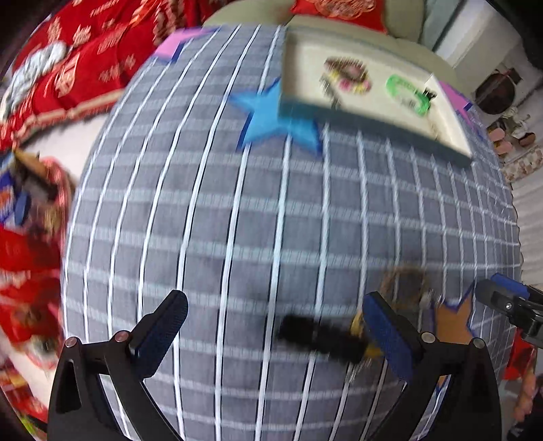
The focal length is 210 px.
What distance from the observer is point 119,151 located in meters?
0.185

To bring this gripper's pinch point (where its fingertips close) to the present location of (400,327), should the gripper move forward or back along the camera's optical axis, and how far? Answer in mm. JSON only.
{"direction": "back", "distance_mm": 65}

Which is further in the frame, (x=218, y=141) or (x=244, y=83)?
(x=244, y=83)

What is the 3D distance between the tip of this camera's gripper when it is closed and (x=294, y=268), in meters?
0.047

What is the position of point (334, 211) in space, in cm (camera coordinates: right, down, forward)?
(5.6, -1.9, 18.7)

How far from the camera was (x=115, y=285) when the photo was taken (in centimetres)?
15.7

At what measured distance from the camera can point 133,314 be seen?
153 millimetres

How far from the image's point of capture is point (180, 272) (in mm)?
166

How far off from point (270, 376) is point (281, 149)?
0.703 feet

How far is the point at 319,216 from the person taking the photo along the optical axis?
0.607ft

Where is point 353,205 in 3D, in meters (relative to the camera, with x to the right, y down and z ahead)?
(0.076, -0.026, 0.190)

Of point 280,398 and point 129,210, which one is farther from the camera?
point 129,210

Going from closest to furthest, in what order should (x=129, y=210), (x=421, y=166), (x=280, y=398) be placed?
1. (x=280, y=398)
2. (x=129, y=210)
3. (x=421, y=166)

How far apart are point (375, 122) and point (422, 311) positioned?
0.683ft

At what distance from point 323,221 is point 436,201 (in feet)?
0.525

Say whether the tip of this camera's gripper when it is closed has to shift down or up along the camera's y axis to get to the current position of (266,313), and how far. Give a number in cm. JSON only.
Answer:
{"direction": "down", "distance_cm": 3.3}

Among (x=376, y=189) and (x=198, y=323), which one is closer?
(x=198, y=323)

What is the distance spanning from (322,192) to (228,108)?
0.472 ft

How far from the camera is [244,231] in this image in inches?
7.00

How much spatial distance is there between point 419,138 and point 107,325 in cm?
39.9

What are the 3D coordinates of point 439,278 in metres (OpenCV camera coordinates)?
(0.191, 0.053, 0.181)

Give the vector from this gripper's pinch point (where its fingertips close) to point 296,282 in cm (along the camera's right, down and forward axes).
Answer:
(1.9, 0.8, 4.1)

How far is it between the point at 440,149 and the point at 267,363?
311 millimetres

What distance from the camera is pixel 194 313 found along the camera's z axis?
160 millimetres

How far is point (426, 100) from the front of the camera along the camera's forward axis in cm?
24.1

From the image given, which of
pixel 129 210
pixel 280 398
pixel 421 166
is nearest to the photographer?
pixel 280 398

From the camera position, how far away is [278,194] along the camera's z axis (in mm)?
186
